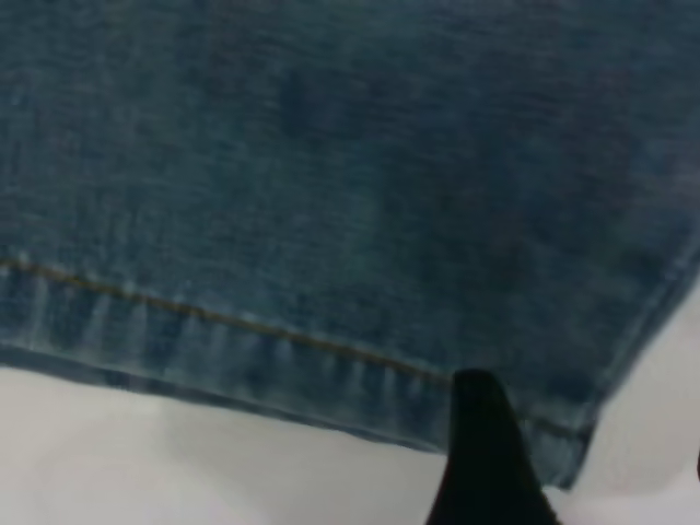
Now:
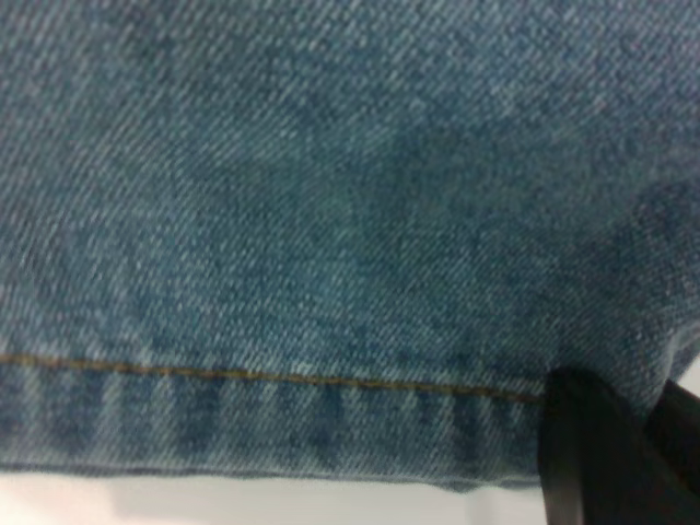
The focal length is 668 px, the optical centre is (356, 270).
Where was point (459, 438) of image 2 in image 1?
on the gripper
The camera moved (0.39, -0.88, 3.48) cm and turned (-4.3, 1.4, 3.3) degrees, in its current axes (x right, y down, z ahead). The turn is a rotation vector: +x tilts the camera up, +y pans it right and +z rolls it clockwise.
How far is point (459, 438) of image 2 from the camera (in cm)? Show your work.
Same point in image 1: it moves with the camera, so can't triangulate
Depth by eye ≈ 9.9 cm
